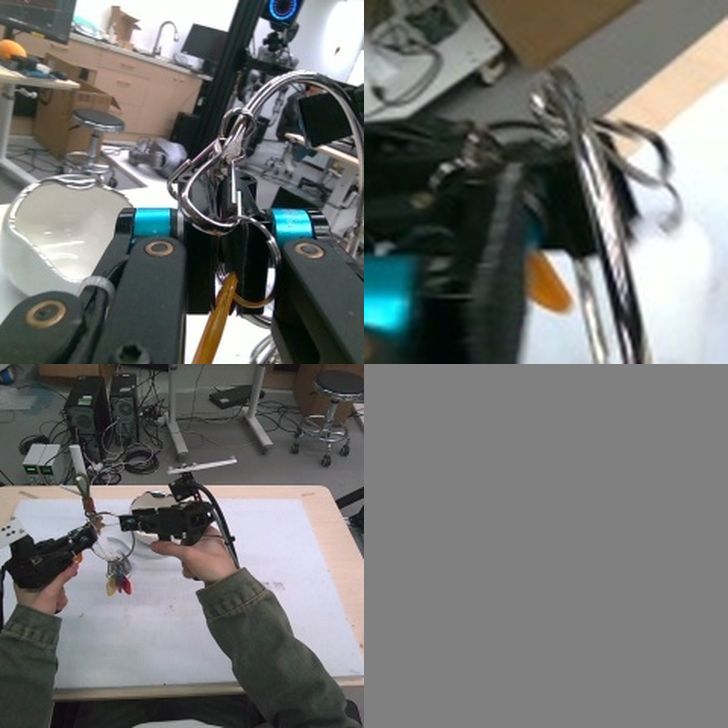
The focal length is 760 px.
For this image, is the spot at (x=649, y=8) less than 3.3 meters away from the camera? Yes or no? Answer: Yes.
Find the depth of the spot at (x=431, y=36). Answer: 2.11 meters.
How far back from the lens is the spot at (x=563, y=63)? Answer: 1.95 meters.
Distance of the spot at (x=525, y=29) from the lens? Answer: 1.92 meters.
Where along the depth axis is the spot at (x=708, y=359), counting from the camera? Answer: 0.39 meters.
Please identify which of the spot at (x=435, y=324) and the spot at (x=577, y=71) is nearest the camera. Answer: The spot at (x=435, y=324).
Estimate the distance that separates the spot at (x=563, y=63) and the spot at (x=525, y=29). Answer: 0.13 meters.
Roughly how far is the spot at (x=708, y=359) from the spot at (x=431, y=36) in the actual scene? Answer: 1.84 meters.
